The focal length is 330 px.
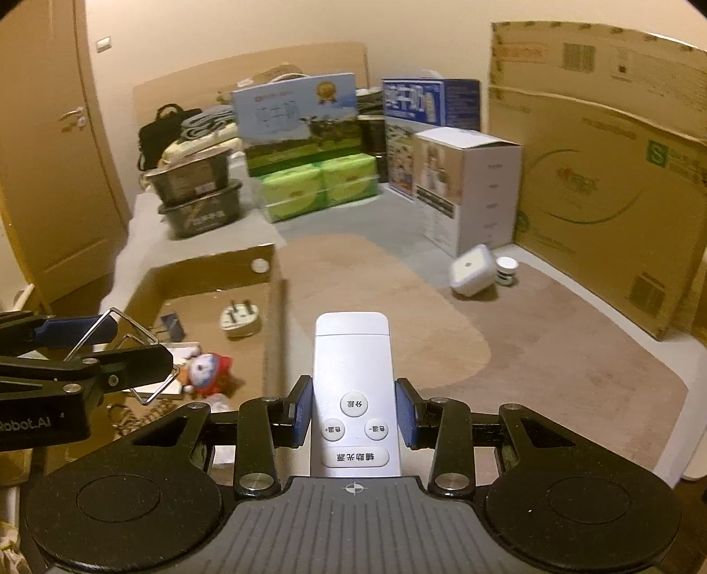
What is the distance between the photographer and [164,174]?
1.988 feet

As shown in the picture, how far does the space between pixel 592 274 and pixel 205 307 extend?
586 millimetres

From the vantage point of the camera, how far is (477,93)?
0.516 meters

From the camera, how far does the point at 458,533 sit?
4.0cm

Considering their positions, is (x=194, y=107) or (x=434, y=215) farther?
(x=194, y=107)

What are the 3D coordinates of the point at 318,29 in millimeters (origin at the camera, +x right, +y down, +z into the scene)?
(-196, -1475, 1476)

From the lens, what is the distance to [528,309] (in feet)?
1.332

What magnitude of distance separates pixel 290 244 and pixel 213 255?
0.169 meters

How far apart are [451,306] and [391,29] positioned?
1715 millimetres

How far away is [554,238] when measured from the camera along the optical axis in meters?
0.461

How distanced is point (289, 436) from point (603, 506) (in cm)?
8.8

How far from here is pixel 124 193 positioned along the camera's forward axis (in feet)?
4.864

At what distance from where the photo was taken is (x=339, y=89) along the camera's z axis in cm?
65.0

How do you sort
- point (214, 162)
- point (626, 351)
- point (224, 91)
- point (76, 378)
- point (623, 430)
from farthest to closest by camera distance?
point (224, 91), point (214, 162), point (626, 351), point (623, 430), point (76, 378)

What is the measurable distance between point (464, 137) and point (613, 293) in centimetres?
32.5

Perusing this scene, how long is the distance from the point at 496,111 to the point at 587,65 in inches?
7.93

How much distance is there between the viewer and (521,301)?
420 mm

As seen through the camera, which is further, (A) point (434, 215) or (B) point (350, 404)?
(A) point (434, 215)

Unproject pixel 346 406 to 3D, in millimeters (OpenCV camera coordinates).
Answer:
(-3, 49, 130)

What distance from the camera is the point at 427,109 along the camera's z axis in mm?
556

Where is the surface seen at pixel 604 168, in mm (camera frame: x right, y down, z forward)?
(332, -164, 331)

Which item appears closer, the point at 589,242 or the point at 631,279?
the point at 631,279

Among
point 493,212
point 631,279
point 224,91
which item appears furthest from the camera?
point 224,91
